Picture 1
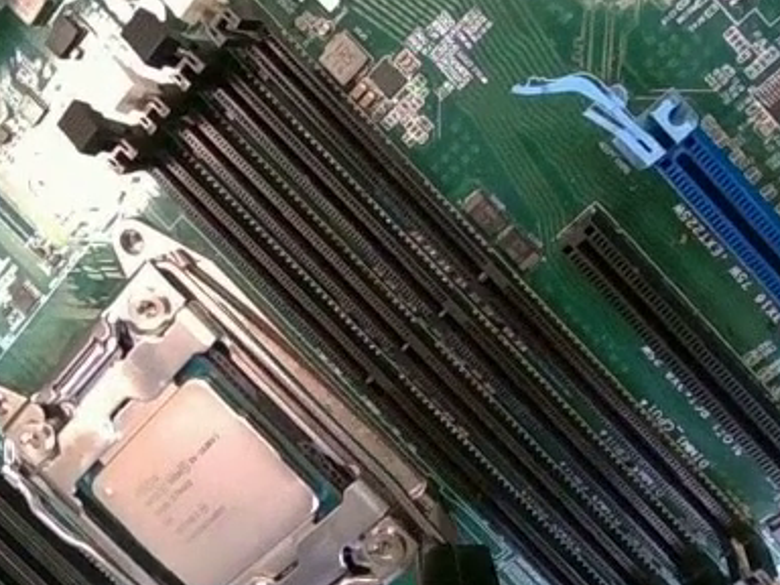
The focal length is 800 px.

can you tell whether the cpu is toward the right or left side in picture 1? left
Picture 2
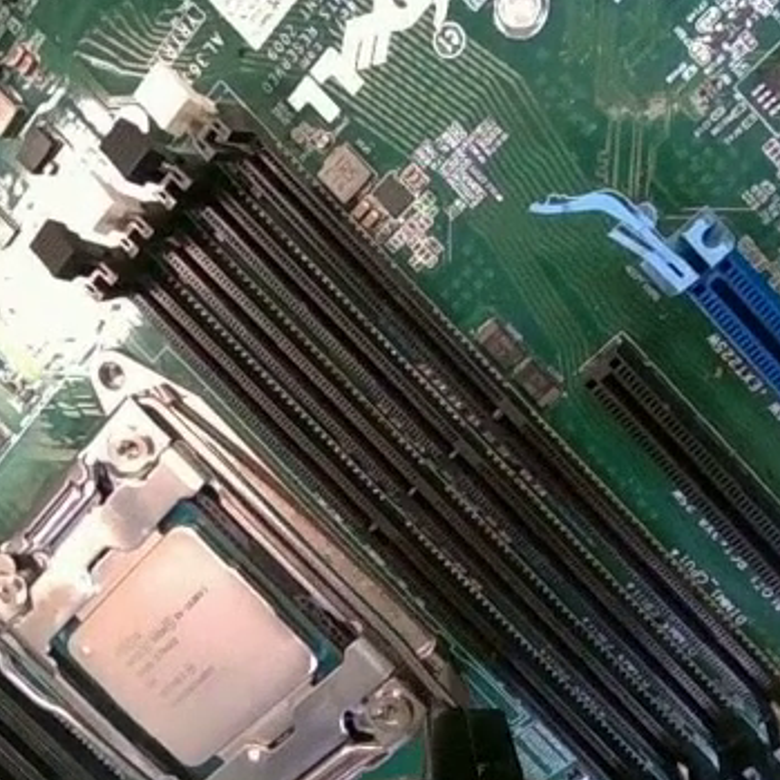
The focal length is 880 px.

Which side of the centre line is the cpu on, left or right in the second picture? left
